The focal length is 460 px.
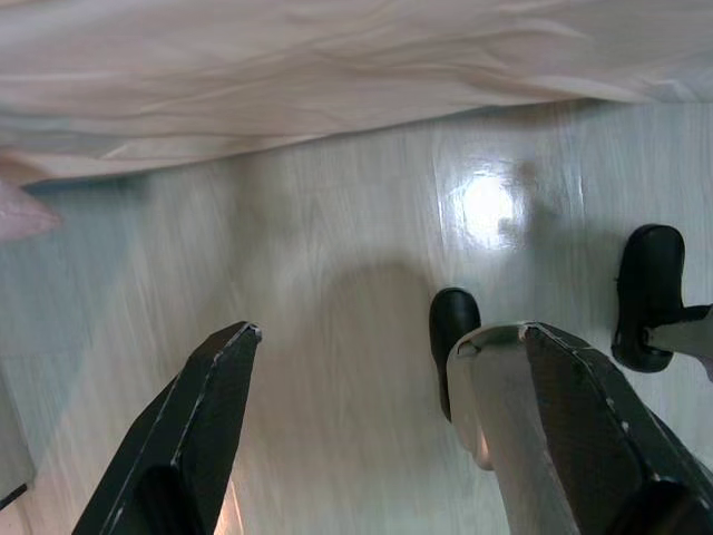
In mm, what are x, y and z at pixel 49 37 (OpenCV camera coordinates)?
(-130, -96, 188)

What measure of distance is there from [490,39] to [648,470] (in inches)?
8.96

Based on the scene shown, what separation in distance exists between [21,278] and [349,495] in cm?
60.0

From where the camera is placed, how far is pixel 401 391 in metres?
0.629

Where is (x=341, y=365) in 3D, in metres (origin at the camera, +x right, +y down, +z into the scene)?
(-0.025, 0.138, 0.638)

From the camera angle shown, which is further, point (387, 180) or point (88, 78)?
point (387, 180)

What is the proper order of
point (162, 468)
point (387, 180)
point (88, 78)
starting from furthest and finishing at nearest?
1. point (387, 180)
2. point (88, 78)
3. point (162, 468)

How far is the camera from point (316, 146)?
596 millimetres

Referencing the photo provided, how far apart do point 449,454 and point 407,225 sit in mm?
325

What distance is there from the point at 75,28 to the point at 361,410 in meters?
0.562

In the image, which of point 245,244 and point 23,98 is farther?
point 245,244

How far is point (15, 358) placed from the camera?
71.9 centimetres

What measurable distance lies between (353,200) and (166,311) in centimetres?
32.2

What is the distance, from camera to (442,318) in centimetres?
60.8

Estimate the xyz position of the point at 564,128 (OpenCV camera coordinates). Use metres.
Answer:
(0.263, -0.177, 0.575)

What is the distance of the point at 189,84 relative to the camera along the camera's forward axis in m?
0.242

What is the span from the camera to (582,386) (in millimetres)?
84

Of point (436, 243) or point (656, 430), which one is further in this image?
point (436, 243)

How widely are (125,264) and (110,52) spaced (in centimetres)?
52.3

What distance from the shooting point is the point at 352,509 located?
661 mm

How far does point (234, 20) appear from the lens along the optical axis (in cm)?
19.0

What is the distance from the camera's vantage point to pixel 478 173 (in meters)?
0.590

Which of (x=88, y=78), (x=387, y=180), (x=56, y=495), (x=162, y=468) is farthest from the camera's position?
(x=56, y=495)
